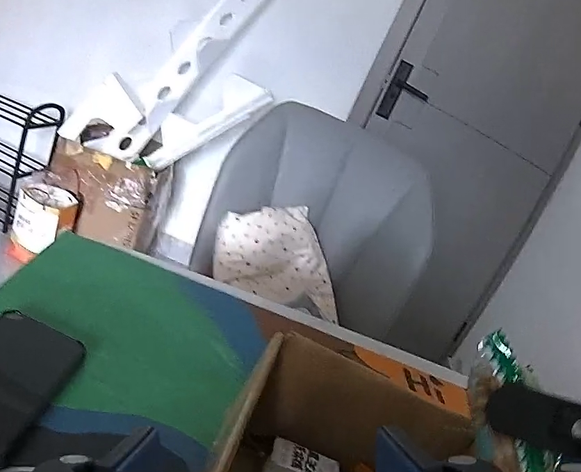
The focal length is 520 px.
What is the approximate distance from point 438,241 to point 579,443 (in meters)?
2.006

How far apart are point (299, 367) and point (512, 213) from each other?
1.918 meters

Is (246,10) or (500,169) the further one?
(500,169)

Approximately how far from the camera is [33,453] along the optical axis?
27.0cm

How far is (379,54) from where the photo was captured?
1847 mm

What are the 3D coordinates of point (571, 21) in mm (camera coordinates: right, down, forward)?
(1117, -897, 1735)

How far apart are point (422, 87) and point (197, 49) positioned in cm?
83.4

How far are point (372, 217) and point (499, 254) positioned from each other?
117.9cm

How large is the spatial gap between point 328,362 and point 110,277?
0.266 metres

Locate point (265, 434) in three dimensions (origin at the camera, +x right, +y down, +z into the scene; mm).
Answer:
(-17, 135, 337)

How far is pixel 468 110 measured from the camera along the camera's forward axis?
1.895 m

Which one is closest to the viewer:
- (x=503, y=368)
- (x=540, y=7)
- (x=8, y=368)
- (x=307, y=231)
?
(x=503, y=368)

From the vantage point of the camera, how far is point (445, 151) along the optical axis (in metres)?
1.950

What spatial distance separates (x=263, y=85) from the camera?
1908 mm

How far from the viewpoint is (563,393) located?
137.4cm

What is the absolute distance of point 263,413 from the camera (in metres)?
0.334

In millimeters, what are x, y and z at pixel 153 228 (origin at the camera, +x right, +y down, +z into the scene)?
(-508, -35, 1897)

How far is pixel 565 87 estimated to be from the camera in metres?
1.823

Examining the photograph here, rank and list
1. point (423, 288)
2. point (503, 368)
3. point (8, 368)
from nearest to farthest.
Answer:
point (503, 368), point (8, 368), point (423, 288)

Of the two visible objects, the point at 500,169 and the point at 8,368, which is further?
the point at 500,169

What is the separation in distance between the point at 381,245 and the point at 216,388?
75.0 cm

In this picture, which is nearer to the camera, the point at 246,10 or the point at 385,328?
the point at 385,328

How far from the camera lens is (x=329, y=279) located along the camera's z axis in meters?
1.090
